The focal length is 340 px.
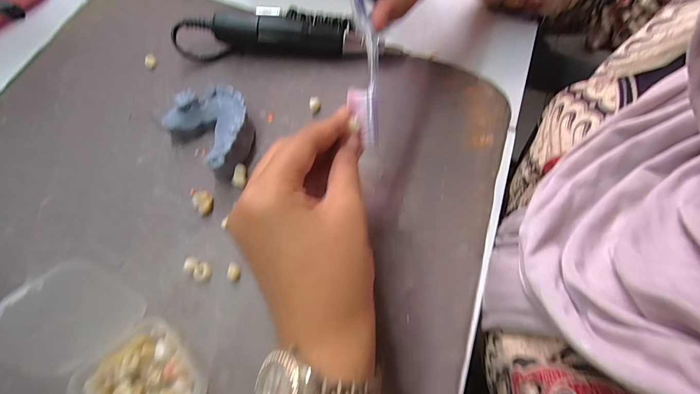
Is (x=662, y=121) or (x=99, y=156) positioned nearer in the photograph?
(x=662, y=121)

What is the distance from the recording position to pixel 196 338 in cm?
20.8

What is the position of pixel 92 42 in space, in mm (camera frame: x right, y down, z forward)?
(-227, -136, 302)

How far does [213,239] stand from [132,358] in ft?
0.259

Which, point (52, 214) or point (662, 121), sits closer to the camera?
point (662, 121)

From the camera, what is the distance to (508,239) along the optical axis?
0.227 meters

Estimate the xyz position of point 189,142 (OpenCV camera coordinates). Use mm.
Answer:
(-123, -42, 263)

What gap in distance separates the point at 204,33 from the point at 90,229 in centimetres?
17.6

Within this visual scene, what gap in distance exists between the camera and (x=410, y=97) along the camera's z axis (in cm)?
29.1

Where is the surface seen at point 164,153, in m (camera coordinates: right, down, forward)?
(-0.139, -0.033, 0.258)

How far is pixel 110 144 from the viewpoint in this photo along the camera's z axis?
259mm

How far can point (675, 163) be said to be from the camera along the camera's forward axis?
0.559 feet

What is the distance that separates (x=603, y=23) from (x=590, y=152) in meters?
0.200

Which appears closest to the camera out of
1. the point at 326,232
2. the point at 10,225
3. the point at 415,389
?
the point at 326,232

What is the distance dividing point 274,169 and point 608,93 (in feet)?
0.700

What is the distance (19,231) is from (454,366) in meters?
0.297

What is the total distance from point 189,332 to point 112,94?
0.672ft

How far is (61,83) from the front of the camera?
281 millimetres

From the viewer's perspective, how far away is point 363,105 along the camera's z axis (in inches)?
8.25

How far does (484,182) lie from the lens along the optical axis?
10.18 inches

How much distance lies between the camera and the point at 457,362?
209mm

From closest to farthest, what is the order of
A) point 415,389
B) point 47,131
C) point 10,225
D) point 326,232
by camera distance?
point 326,232
point 415,389
point 10,225
point 47,131

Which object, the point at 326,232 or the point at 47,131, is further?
the point at 47,131
